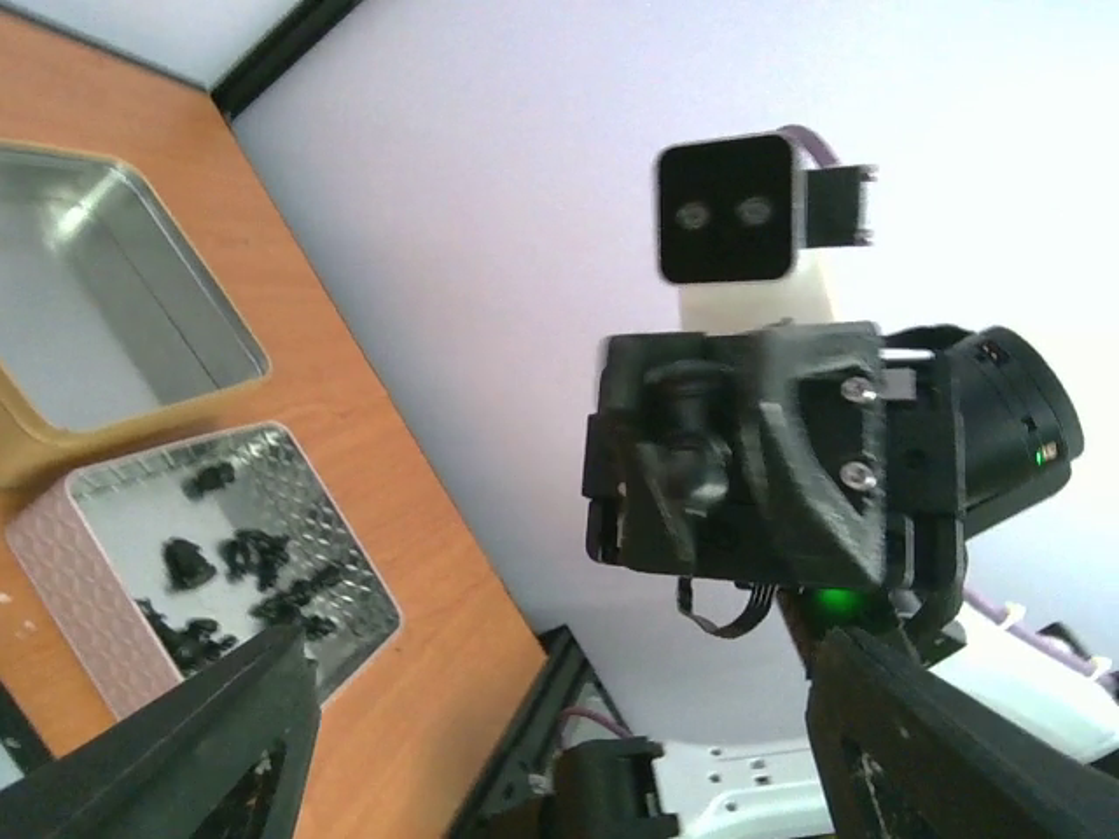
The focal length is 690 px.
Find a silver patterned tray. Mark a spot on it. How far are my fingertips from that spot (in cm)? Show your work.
Where the fingertips would meet: pixel (563, 671), depth ≈ 9.5 cm
Silver patterned tray: pixel (133, 506), depth ≈ 40.0 cm
Forward = object depth - fingertip depth = 40.0 - 9.5 = 30.5 cm
Right of the fingertips ≈ -24.9 cm
Down from the fingertips ≈ 1.5 cm
Distance = √(forward² + right² + down²) = √(30.5² + (-24.9)² + 1.5²) = 39.4 cm
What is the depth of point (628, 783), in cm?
43.2
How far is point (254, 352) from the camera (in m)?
0.49
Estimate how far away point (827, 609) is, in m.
0.27
